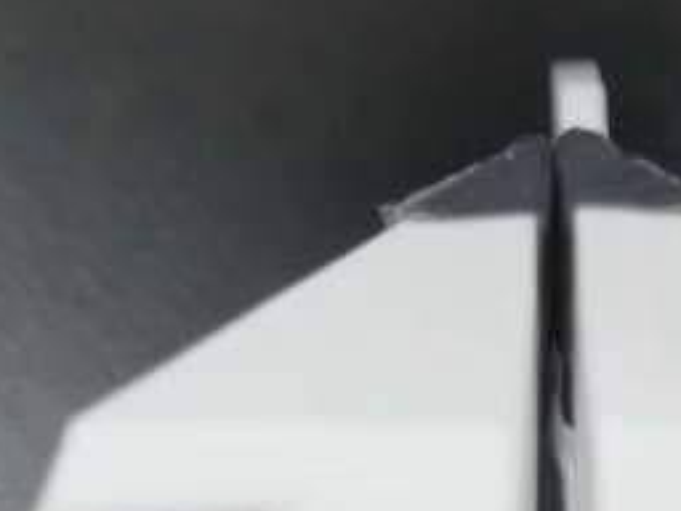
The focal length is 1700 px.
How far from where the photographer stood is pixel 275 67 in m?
0.34

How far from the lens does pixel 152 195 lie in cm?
32.7

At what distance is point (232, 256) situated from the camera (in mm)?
318

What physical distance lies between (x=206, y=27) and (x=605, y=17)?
8.1 cm

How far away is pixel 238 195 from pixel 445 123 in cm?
4.2

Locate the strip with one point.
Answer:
[575, 94]

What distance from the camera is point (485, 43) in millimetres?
333

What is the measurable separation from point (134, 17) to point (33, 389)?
83 mm

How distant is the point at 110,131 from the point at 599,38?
9.7cm

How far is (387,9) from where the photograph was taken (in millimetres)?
342

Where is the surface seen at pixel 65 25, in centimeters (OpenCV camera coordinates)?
(-5.6, -4.7, 35.1)

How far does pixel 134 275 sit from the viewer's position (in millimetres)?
319

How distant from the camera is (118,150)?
334mm

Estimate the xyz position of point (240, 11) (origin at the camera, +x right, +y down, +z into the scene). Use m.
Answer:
(-0.020, -0.050, 0.346)

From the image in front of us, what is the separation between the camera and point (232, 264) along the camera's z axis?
1.041 feet
